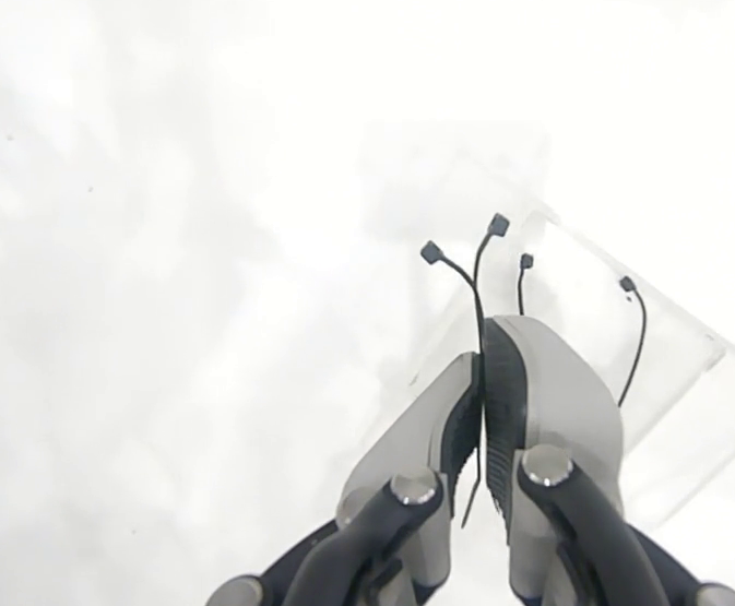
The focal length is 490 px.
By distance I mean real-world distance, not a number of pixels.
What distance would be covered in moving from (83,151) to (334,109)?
95mm

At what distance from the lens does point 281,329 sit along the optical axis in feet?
0.66

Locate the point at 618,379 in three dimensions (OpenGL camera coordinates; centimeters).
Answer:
(9.2, -2.8, -16.1)

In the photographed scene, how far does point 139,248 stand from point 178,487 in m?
0.10

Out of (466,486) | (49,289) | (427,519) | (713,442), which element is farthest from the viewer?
(49,289)

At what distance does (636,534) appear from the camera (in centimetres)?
6.9

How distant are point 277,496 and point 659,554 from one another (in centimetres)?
17.9

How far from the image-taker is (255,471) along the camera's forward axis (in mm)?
219

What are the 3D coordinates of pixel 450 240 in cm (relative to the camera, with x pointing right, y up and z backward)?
(3.1, 2.1, -17.3)

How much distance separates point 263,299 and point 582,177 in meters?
0.12

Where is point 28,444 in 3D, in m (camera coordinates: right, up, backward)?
(-0.143, -0.065, -0.250)

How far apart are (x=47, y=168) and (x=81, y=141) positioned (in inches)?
0.71

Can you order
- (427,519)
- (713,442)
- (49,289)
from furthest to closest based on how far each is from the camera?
(49,289) → (713,442) → (427,519)

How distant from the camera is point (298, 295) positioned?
196 millimetres

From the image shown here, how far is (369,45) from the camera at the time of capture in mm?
170

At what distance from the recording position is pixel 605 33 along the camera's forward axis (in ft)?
0.47

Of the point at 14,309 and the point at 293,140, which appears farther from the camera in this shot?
the point at 14,309

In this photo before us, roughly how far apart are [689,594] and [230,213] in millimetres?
183

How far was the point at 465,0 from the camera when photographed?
0.16m

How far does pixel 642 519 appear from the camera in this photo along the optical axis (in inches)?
6.57

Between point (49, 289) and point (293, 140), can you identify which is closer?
point (293, 140)

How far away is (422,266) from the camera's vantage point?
178mm

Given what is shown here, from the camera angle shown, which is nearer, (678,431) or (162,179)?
(678,431)
